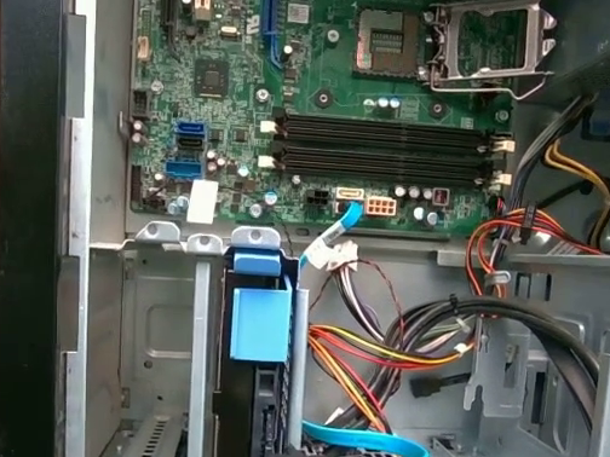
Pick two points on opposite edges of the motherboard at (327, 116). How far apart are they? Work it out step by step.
Actual size ≈ 24.2 cm
Endpoints: (131, 116), (510, 116)
Size in the image = 510 - 131 = 379 px
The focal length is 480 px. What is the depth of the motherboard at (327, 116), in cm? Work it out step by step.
Depth = focal length · actual size / size in the image = 480 · 24.2 / 379 = 30.6 cm
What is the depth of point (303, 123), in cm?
29.7
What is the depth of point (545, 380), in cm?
33.2
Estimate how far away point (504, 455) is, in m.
0.302
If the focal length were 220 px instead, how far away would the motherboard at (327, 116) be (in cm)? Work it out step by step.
Depth = focal length · actual size / size in the image = 220 · 24.2 / 379 = 14.0 cm
